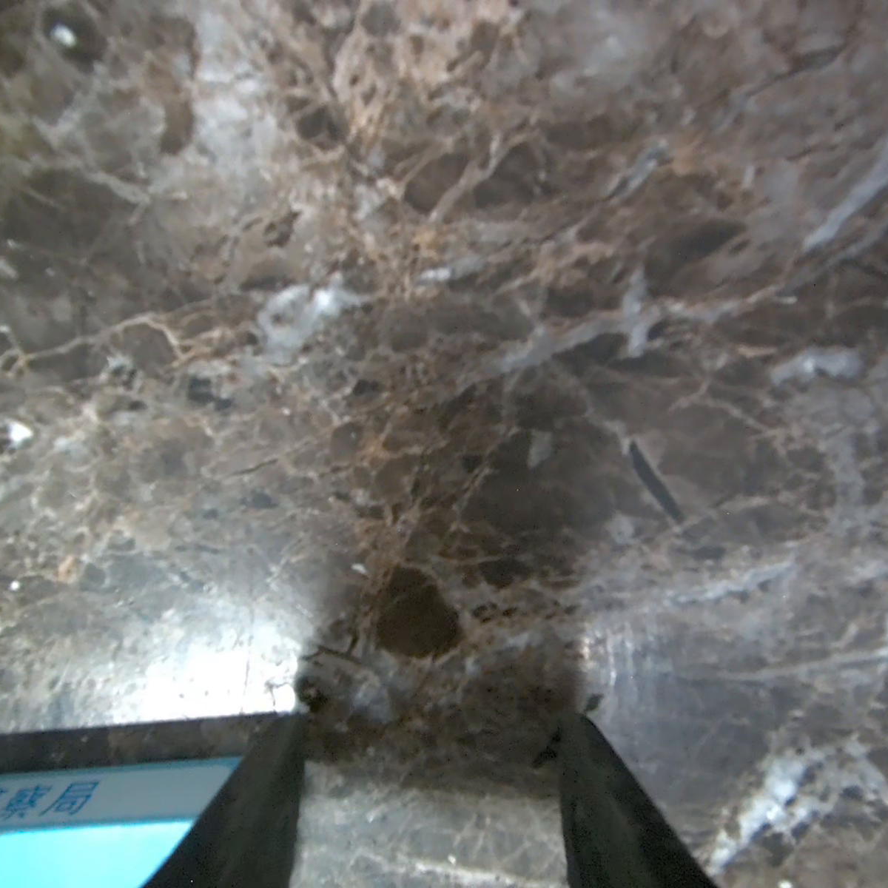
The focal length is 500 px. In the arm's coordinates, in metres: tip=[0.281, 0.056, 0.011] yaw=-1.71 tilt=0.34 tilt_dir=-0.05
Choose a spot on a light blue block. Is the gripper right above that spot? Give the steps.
Light blue block: at (89, 827)
Spot straight below the gripper: (428, 732)
Gap right in the picture ≈ -0.058 m
Gap up in the picture ≈ -0.009 m
Picture right, in the arm's axes = (cos(yaw), sin(yaw)) = (cos(-1.71), sin(-1.71)) = (-0.139, -0.990)
Picture up, in the arm's axes = (-sin(yaw), cos(yaw)) = (0.990, -0.139)
Move = gap right × picture right + gap up × picture up = -0.058 × (-0.139, -0.990) + (-0.009) × (0.990, -0.139) = (-0.001, 0.059) m
Target = tip + move = (0.281, 0.056) + (-0.001, 0.059) = (0.280, 0.115) m
Length of the move = √((-0.001)² + 0.059²) = 0.059 m
Lined up (within 0.02 m)? 0.059 ≥ 0.02, so no
